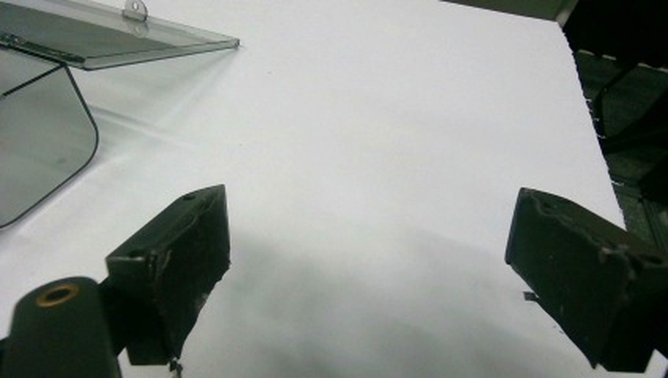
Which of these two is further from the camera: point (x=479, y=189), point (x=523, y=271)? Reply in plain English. For point (x=479, y=189) versus point (x=523, y=271), the deeper object is point (x=479, y=189).
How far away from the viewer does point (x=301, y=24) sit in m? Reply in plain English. The image puts point (x=301, y=24) at a depth of 0.28 m.
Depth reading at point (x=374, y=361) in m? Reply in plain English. Point (x=374, y=361) appears at a camera distance of 0.11 m.
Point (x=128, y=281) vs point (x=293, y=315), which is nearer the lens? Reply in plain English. Depth-wise, of point (x=128, y=281) and point (x=293, y=315), the nearer is point (x=128, y=281).
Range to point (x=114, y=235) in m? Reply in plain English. Relative to the camera, point (x=114, y=235) sits at a depth of 0.13 m.
